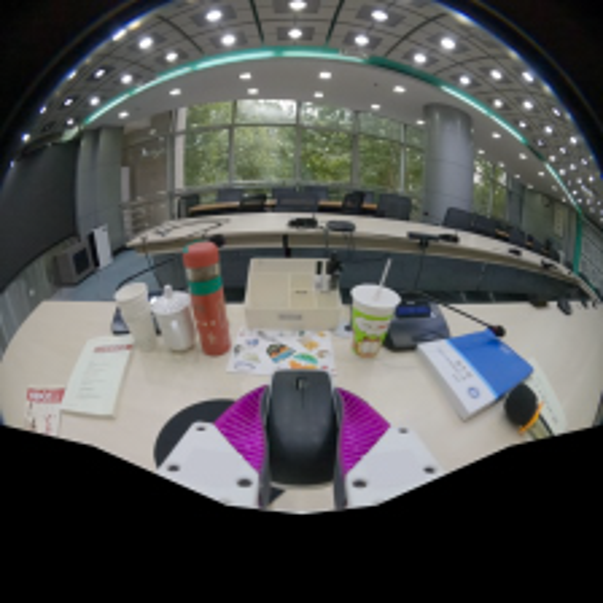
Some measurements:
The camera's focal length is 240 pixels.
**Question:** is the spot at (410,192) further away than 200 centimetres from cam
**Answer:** yes

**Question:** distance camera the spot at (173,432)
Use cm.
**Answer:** Around 28 centimetres.

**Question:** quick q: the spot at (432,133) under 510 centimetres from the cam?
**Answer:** yes

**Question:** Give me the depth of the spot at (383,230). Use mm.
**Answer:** Estimated at 1655 millimetres.

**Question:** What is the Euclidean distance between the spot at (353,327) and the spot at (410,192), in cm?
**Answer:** Best guess: 549 centimetres.

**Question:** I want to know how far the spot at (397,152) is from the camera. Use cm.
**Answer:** The spot at (397,152) sits about 420 centimetres away.

